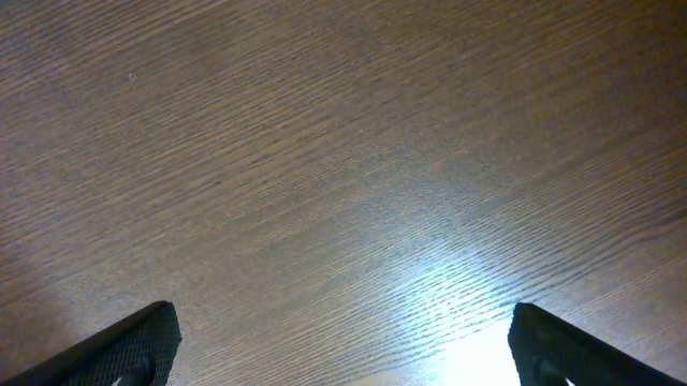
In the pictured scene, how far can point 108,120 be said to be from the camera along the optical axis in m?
0.200

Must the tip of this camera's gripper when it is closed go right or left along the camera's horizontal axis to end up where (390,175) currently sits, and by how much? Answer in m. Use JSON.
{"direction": "right", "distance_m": 0.033}

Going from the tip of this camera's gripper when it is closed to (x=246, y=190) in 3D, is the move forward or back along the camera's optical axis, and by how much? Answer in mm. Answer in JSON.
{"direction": "forward", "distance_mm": 124}

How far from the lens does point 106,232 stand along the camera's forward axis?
0.211 m

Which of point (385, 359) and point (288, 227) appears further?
point (385, 359)

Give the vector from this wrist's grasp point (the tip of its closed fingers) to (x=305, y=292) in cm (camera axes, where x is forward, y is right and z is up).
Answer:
(14.3, -2.4, -3.4)

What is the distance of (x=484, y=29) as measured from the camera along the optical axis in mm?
221

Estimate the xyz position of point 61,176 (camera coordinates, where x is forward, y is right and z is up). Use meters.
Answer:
(0.202, -0.163, 0.009)

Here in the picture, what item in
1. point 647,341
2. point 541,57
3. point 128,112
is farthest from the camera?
point 647,341

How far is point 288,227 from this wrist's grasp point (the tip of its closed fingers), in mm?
137

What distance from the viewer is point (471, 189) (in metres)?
0.241

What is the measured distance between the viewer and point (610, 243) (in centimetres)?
26.6

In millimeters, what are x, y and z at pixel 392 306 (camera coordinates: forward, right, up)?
(249, 37, -82)

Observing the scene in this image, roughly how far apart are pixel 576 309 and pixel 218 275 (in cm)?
27.4

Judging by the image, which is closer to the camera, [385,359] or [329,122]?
[329,122]

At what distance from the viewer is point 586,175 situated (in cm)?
25.2

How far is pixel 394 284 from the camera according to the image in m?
0.246

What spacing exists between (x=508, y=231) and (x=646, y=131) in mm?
126

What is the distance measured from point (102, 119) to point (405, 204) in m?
0.192

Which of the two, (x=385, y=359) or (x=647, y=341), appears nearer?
(x=385, y=359)

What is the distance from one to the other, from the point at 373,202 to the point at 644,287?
240 millimetres

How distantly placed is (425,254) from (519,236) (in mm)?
72

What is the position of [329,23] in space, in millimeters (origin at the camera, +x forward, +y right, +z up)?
(207, -7, 101)

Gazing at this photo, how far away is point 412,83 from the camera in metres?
0.221

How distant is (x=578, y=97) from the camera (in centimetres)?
24.0

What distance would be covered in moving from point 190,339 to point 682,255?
1.251 feet

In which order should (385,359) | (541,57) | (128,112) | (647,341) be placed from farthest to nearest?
(647,341)
(385,359)
(541,57)
(128,112)
